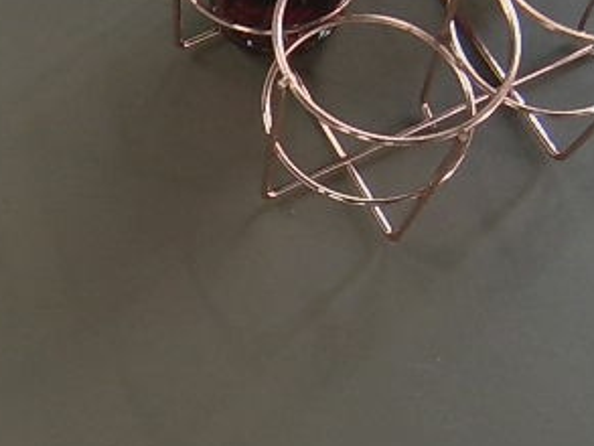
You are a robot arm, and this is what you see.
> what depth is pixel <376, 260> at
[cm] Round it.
about 44 cm
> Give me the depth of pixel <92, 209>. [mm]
about 429 mm
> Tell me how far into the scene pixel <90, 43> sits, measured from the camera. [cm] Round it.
about 46 cm
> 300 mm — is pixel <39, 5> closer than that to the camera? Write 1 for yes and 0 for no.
0
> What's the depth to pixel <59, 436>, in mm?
about 392 mm
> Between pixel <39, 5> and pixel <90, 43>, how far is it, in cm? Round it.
about 3 cm
